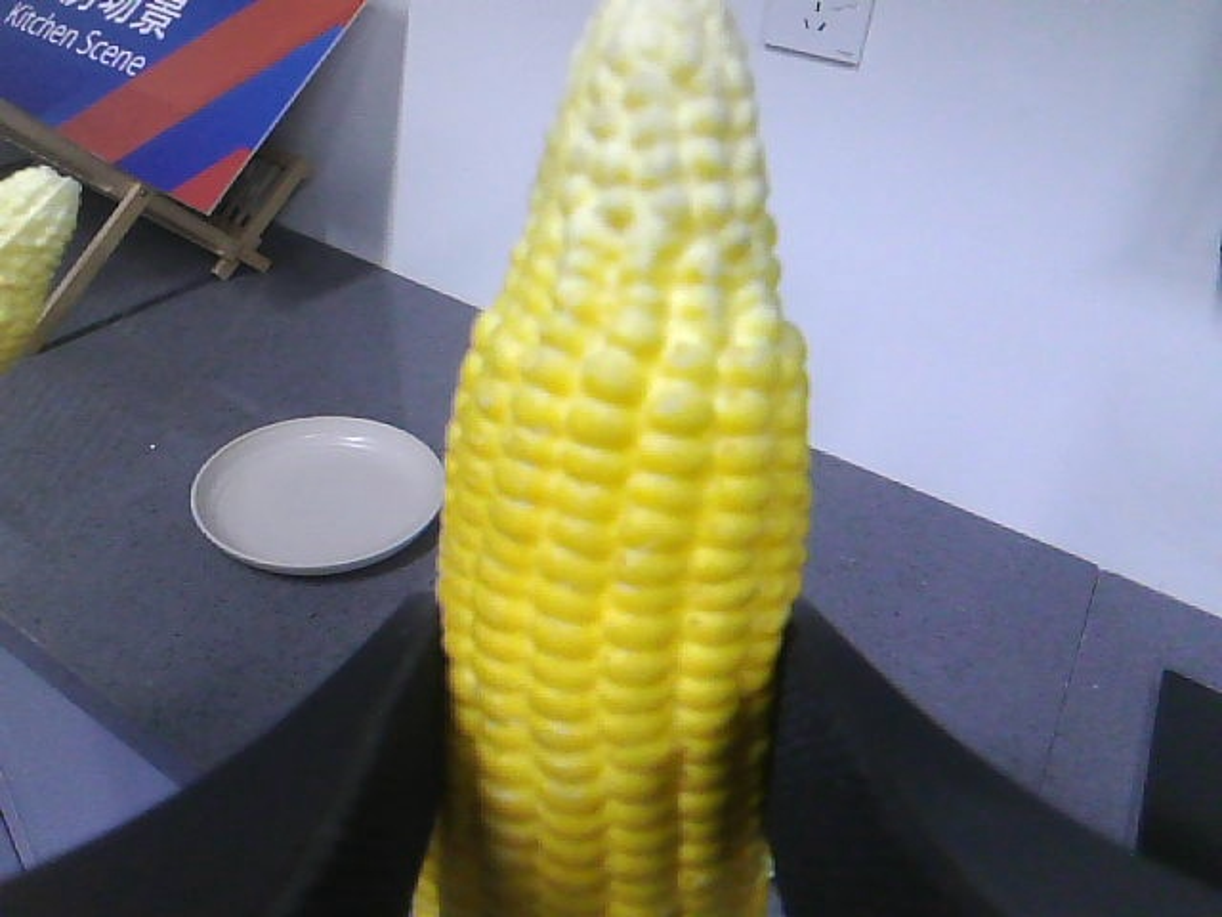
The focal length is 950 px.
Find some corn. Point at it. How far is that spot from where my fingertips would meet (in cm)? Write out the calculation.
Where the fingertips would meet: at (617, 657), depth ≈ 12.0 cm
Corn: at (625, 516), depth ≈ 9.1 cm
Forward = object depth - fingertip depth = 9.1 - 12.0 = -2.9 cm
Right of the fingertips ≈ 0.1 cm
Down from the fingertips ≈ -2.1 cm
Distance = sqrt(forward^2 + right^2 + down^2) = sqrt((-2.9)^2 + 0.1^2 + (-2.1)^2) = 3.6 cm
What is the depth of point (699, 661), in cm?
9.5
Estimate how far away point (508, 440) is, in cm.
9.3
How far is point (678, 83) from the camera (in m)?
0.086
